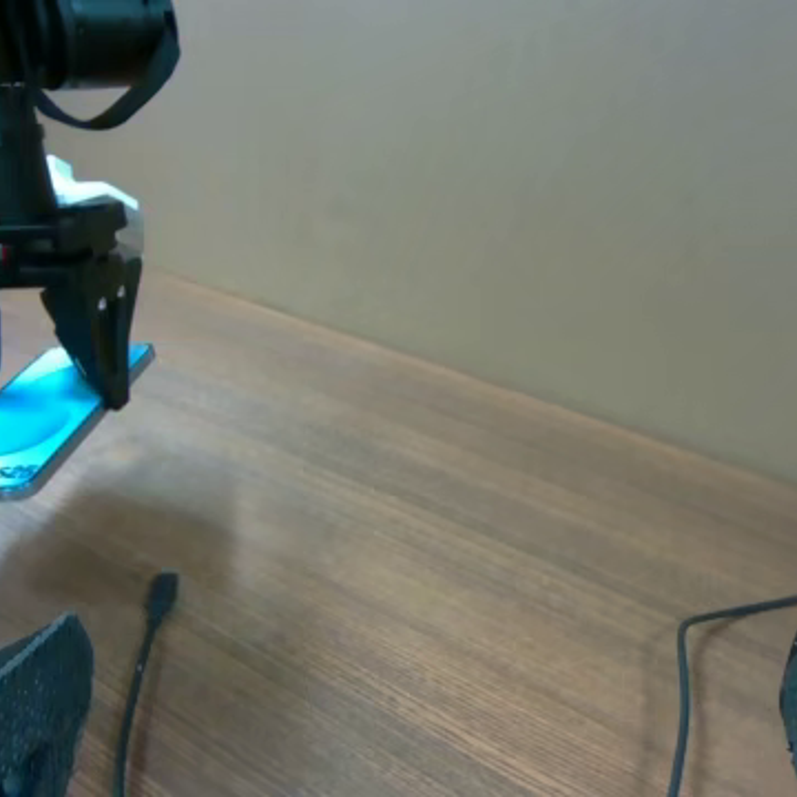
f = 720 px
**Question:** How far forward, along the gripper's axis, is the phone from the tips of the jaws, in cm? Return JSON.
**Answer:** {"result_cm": 21.5}

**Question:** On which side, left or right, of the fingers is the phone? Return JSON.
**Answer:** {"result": "left"}

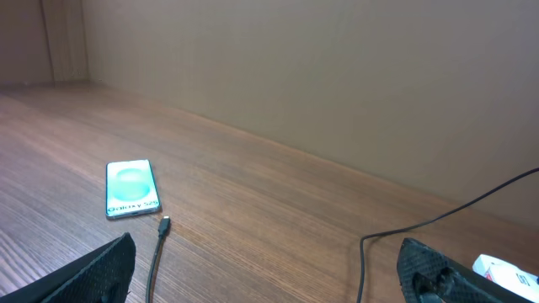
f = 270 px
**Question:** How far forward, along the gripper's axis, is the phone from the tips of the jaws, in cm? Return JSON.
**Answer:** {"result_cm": 26.3}

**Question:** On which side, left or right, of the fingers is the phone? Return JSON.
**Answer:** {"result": "left"}

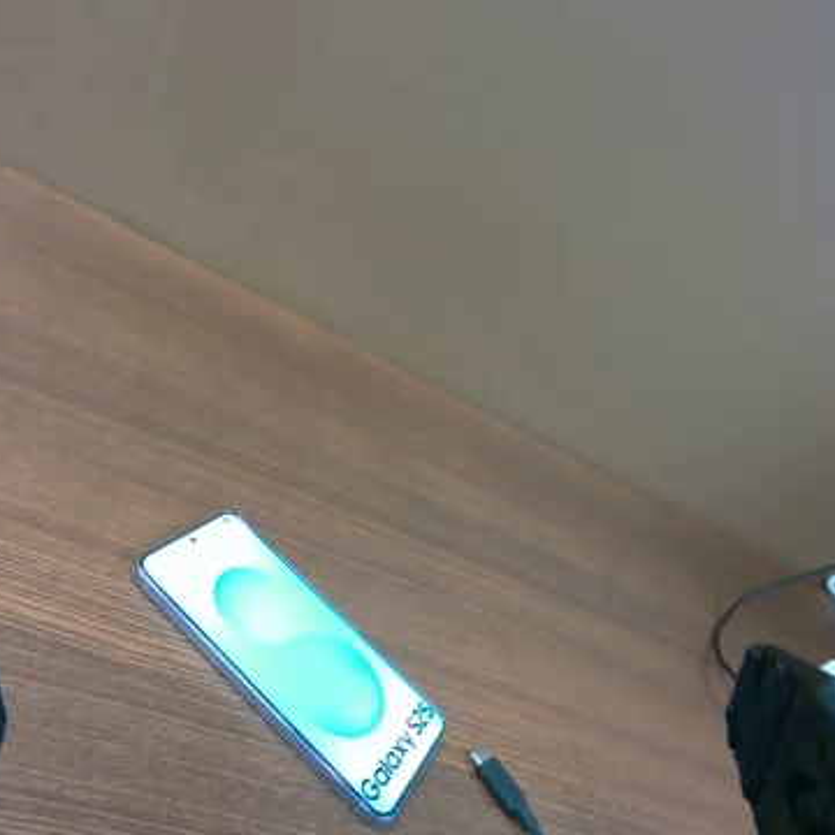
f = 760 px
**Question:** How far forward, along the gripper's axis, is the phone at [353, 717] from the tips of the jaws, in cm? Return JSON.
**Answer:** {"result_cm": 15.4}

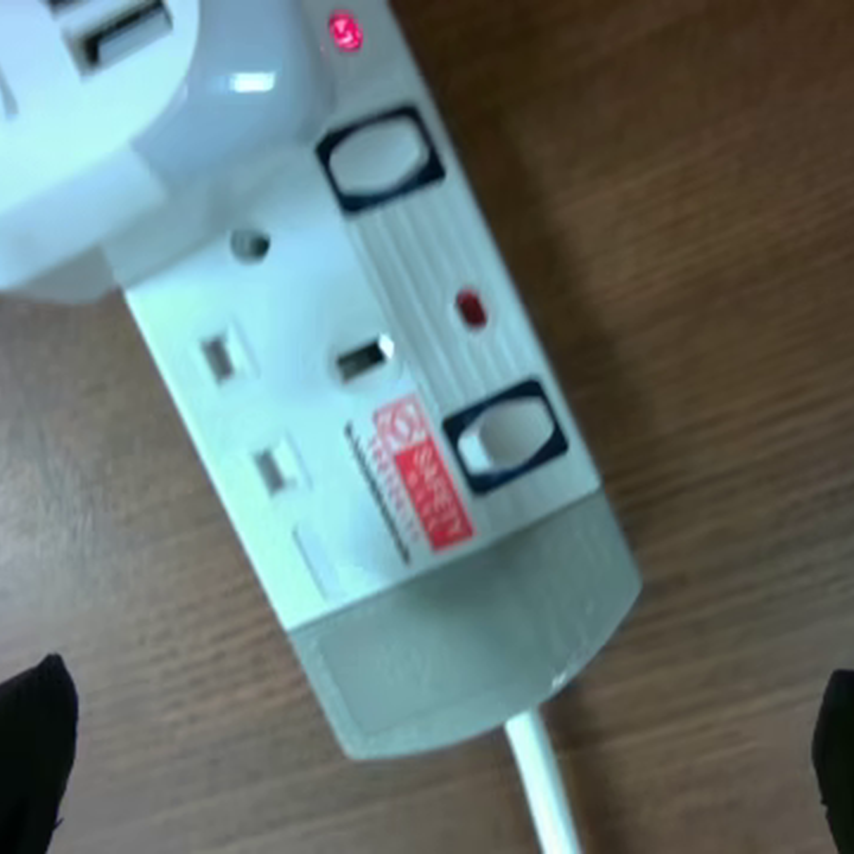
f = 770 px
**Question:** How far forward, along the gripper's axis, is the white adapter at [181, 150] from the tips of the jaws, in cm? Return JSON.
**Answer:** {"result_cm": 4.1}

